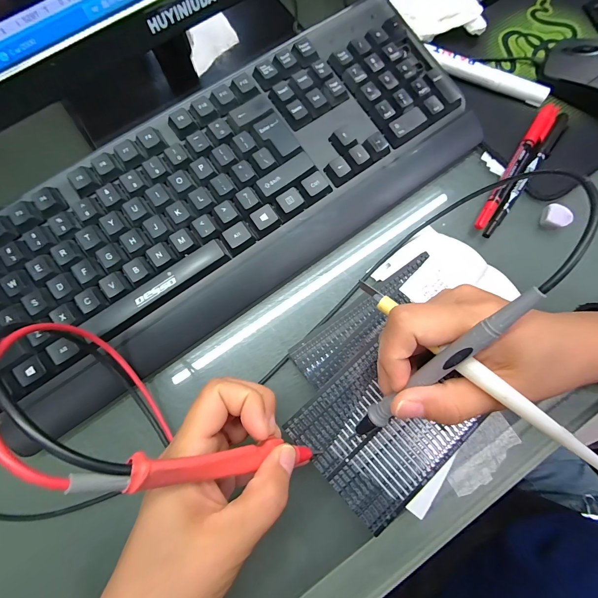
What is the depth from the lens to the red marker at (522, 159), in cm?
27.1
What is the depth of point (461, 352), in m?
0.158
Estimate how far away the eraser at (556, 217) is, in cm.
26.3
